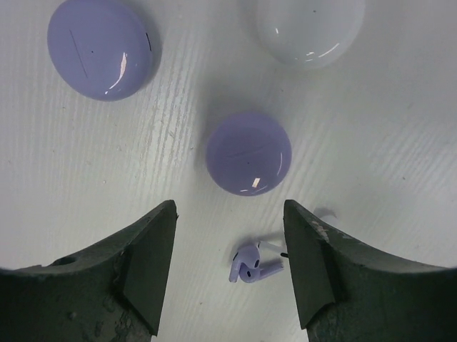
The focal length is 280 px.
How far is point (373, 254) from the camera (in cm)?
8.0
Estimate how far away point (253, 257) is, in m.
0.19
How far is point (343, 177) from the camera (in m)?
0.17
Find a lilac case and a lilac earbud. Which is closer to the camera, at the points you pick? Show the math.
Lilac case: at (98, 44), depth ≈ 13.0 cm
Lilac earbud: at (246, 267), depth ≈ 19.5 cm
Compare the depths: 13.0 < 19.5
Closer to the camera: lilac case
